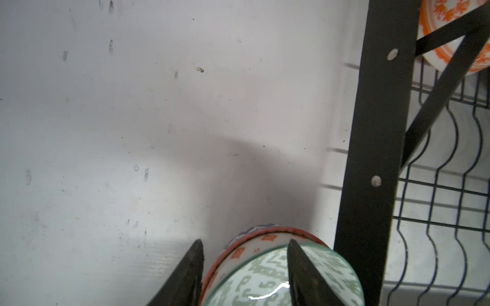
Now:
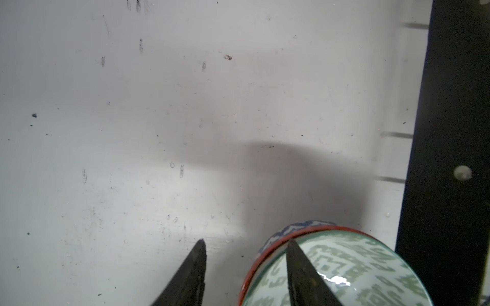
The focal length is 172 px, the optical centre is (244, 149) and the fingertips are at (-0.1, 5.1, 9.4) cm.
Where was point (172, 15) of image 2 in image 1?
[147, 22]
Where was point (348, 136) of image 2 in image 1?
[301, 149]
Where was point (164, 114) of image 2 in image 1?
[131, 116]
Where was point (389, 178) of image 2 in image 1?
[331, 186]
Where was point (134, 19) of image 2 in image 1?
[105, 19]
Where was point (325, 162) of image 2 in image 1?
[282, 170]
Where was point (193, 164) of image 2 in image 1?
[158, 167]
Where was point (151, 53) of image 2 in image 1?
[121, 54]
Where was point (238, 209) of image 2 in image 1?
[202, 213]
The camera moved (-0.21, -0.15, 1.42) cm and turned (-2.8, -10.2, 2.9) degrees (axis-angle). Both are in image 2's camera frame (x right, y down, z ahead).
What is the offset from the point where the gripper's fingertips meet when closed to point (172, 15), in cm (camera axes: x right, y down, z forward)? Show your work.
Match in image 1: (147, 22)
Lens distortion: small
With the camera's turn undone = (147, 22) rotated by (2.8, 10.2, -2.9) degrees = (175, 24)
Disparity in y = 24 - 15 = 9 px, too small to triangulate
Depth: about 16.1 cm
Right of the camera: about -6.7 cm
Down from the camera: about -11.8 cm
From the fingertips = (right, down, depth) - fingertips = (-6.7, -11.8, 16.1) - (-0.1, 5.1, 9.4) = (-6.6, -16.9, 6.7) cm
Would the fingertips close on that exact spot? no
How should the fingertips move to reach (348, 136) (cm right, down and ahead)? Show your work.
Match in image 1: (301, 149)
Lens distortion: small
With the camera's turn undone = (301, 149) rotated by (2.8, 10.2, -2.9) degrees = (337, 136)
Disparity in x = 337 - 348 = -11 px
Pixels from centre = 337 - 244 = 93 px
Depth = (focal length * move right - pixels from centre * move ahead) / disparity = (172 * (-0.21) - 93 * 1.42) / (-11) = (-36.12 - 132.06) / (-11) = -168.18 / (-11) = 15.3 cm
Right of the camera = (x - centre x) * depth / focal length = (348 - 244) * 15.3 / 172 = 9.3 cm
Down from the camera = (y - centre y) * depth / focal length = (136 - 149) * 15.3 / 172 = -1.2 cm
From the fingertips = (right, down, depth) - fingertips = (9.3, -1.2, 15.3) - (-0.1, 5.1, 9.4) = (9.4, -6.3, 5.9) cm
Would the fingertips close on that exact spot? no
